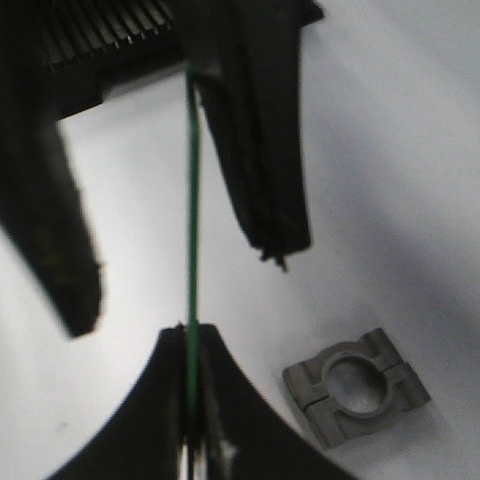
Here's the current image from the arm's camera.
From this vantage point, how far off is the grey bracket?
Approx. 21.7 centimeters.
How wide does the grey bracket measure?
Approx. 5.2 centimeters.
